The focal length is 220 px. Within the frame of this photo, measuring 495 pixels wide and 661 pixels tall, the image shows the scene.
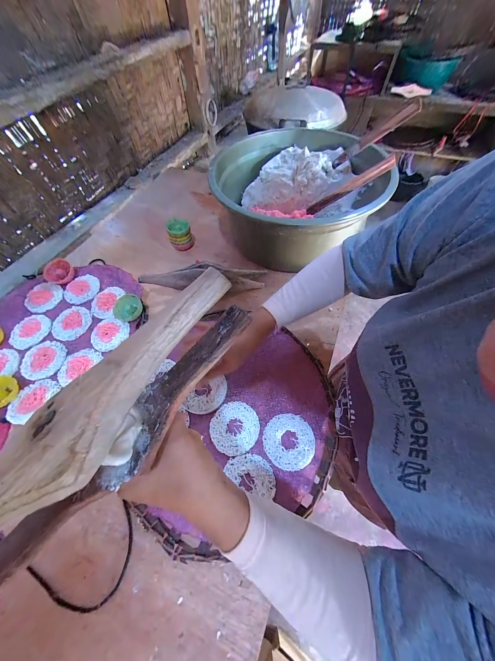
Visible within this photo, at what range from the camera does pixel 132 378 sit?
0.134 metres

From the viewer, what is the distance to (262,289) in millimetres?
534

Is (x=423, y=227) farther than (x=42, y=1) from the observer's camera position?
No

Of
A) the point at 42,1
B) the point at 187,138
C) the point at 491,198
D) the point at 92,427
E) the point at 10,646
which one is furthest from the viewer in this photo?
the point at 187,138

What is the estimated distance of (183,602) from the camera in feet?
0.882

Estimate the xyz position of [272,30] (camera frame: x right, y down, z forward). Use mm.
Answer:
(143, -1683, 1217)

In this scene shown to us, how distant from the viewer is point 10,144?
1.678 feet

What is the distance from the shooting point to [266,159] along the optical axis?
0.610 metres

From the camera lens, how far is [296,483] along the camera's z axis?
32.5cm

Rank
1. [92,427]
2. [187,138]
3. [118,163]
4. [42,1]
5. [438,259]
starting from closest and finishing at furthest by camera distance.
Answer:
1. [92,427]
2. [438,259]
3. [42,1]
4. [118,163]
5. [187,138]

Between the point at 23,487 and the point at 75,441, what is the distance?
0.109 feet

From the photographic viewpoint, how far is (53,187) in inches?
24.39

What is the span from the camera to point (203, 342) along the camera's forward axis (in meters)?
0.190

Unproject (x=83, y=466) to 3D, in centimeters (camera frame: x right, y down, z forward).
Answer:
(-8.9, 7.4, 11.8)

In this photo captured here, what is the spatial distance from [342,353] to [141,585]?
132.2 centimetres

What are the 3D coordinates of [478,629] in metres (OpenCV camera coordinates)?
(0.149, 0.193, 0.140)

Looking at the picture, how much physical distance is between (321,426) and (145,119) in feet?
3.783

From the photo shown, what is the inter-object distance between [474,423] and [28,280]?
2.626 ft

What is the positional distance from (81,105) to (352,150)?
0.750 meters

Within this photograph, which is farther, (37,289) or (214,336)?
(37,289)

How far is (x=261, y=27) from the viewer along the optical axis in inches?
44.44

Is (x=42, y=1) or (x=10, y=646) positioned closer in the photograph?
(x=10, y=646)

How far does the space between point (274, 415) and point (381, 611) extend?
22.3 cm
